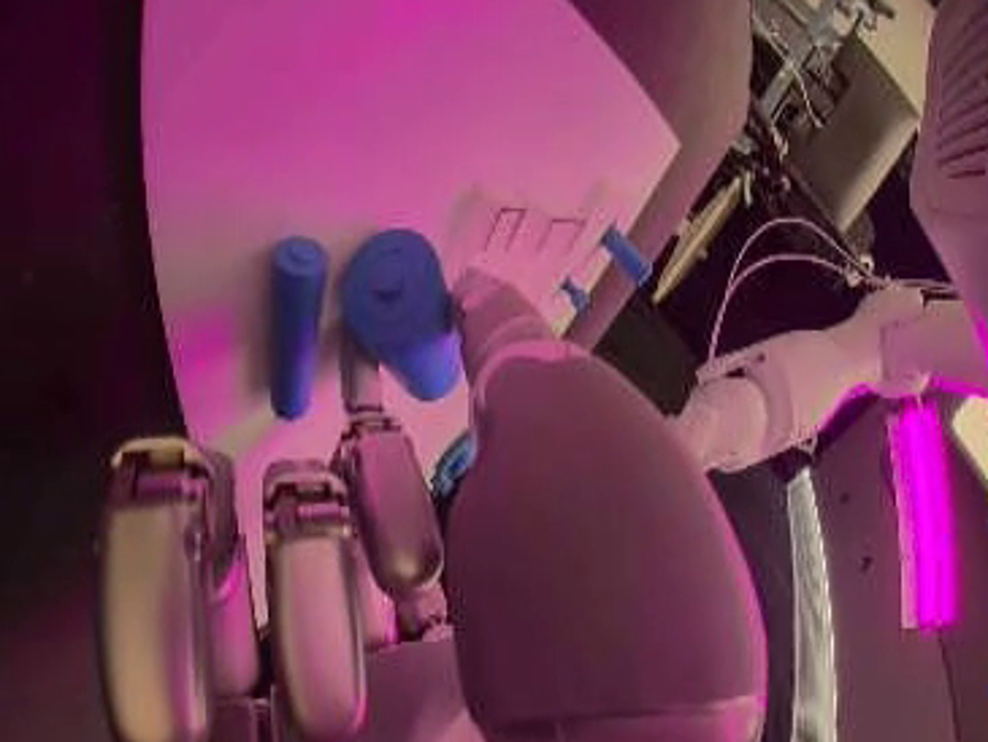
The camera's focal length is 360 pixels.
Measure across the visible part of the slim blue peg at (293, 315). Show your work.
True size ≈ 4.9 cm
Edges: (283, 418), (301, 240)
Apparent size = √((301 − 283)² + (418 − 240)²) = 179 px
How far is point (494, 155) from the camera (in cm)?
12.3
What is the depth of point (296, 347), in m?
0.095
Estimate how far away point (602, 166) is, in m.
0.189
